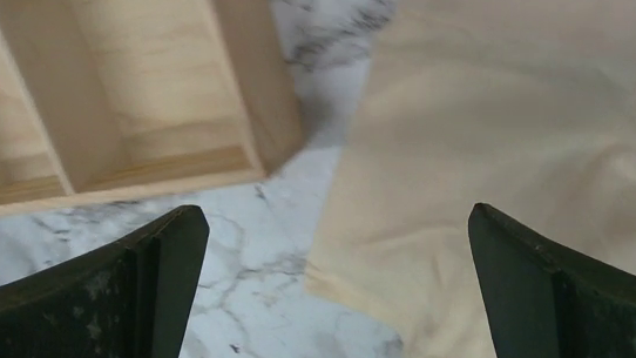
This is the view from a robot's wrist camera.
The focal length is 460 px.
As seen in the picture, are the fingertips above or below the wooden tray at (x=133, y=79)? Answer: Below.
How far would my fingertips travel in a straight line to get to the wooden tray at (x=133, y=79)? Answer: Approx. 6.5 in.
